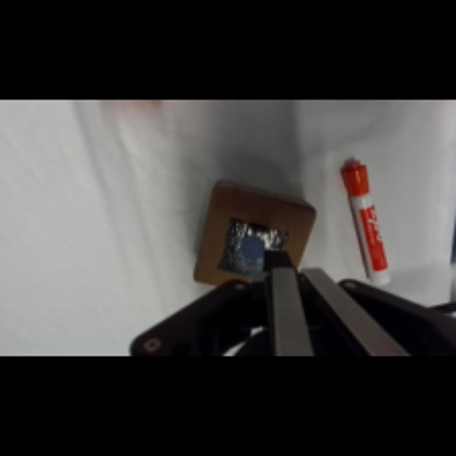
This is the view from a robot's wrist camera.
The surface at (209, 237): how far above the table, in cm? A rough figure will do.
It's 4 cm up.
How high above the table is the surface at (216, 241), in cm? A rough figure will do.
Its height is 4 cm.
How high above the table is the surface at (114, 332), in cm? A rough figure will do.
It's 0 cm up.
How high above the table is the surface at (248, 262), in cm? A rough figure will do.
It's 4 cm up.
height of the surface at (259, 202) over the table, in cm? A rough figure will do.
It's 4 cm up.
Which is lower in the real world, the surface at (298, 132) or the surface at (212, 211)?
It's the surface at (298, 132).
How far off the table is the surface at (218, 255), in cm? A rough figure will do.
It's 4 cm up.
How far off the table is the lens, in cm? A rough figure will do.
It's 23 cm up.
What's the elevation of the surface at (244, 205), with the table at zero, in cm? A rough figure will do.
It's 4 cm up.
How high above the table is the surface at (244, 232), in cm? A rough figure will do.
It's 4 cm up.
